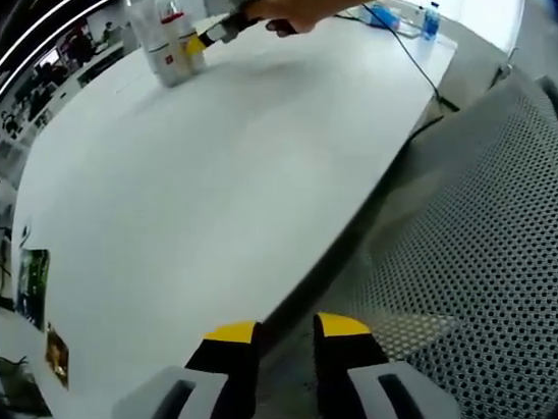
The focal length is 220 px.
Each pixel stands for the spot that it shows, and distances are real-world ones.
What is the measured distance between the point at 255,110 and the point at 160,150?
0.395 feet

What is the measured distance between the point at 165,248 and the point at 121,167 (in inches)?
5.65

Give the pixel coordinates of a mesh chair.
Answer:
(503, 279)

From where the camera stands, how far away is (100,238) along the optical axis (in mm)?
168

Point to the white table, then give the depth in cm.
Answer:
(208, 198), 17.9 cm

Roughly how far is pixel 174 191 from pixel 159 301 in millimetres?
100

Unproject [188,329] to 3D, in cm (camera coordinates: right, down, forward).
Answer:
(-6.5, 8.5, 12.7)

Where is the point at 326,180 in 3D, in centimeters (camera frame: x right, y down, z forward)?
(4.0, -2.4, 18.0)

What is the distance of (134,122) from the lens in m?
0.26

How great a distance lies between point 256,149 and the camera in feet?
0.67

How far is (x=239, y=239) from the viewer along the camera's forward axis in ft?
0.52

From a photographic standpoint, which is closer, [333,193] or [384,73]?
[333,193]

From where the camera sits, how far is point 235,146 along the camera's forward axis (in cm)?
20.8

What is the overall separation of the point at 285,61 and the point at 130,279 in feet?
1.25

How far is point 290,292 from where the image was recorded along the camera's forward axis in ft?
0.45

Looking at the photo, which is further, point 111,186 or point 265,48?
point 265,48

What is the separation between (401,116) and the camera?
8.78 inches

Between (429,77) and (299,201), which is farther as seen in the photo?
(429,77)

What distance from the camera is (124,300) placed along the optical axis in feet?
0.45
